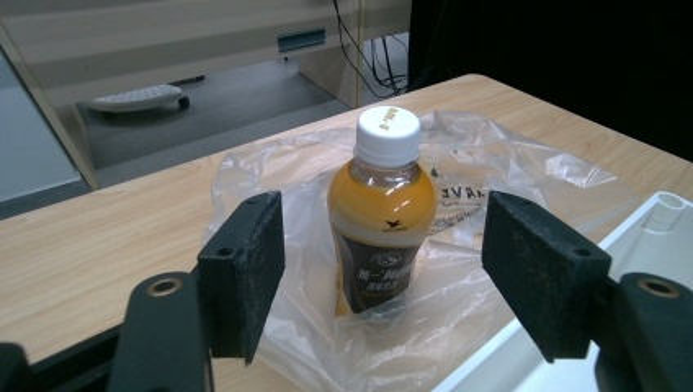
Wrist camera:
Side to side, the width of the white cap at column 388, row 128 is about 28 mm.
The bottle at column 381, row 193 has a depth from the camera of 169 mm.
